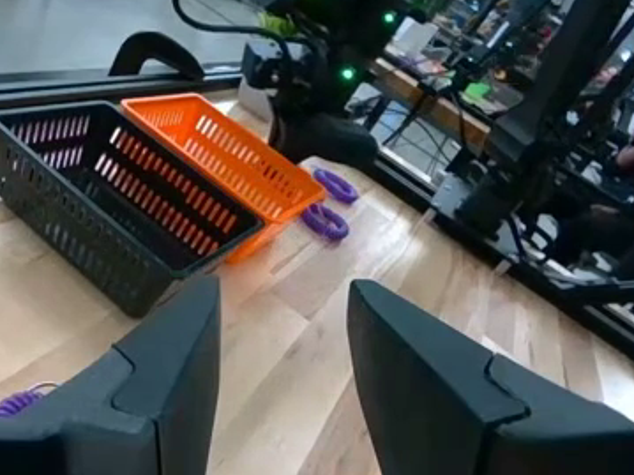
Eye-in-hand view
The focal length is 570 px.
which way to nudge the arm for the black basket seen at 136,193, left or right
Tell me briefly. Relative to the gripper, the black basket seen at 136,193 is on the left.
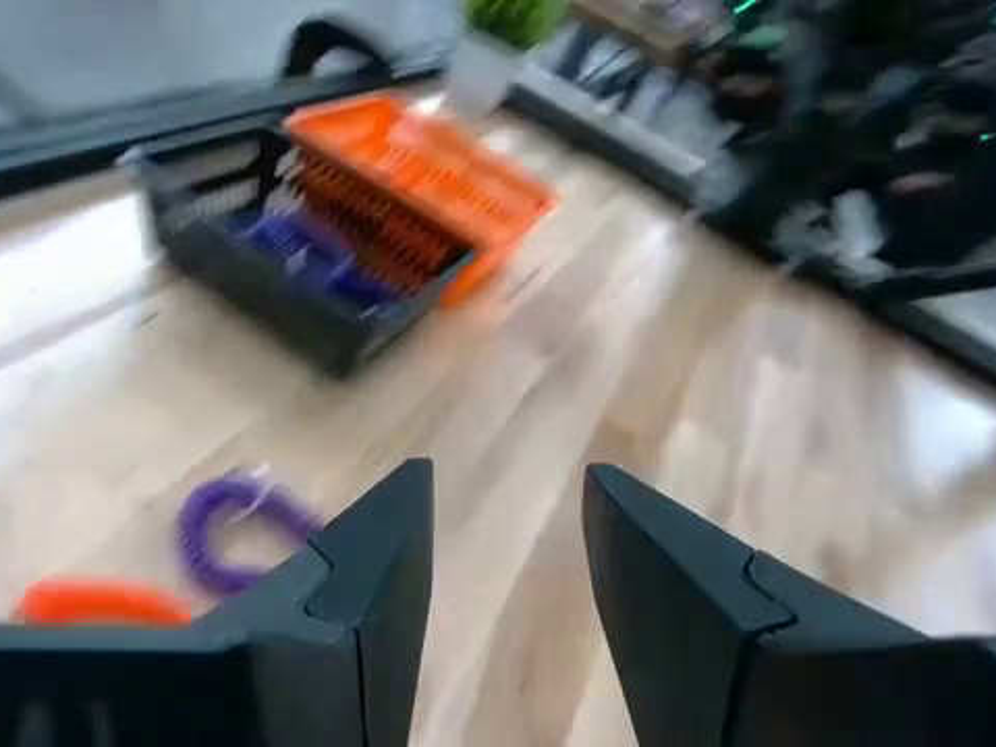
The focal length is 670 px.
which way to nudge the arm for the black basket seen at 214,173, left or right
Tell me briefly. Relative to the gripper, the black basket seen at 214,173 is on the left.
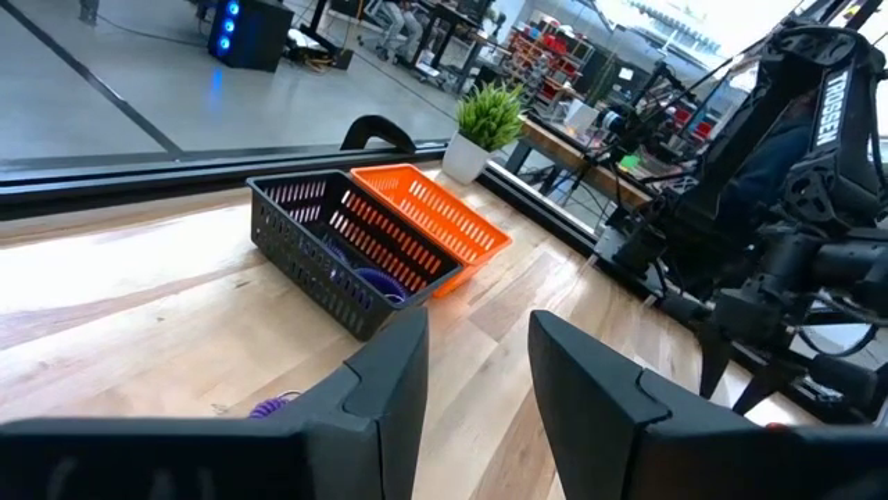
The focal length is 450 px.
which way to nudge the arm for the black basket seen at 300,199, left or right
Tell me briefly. Relative to the gripper, the black basket seen at 300,199 is on the left.
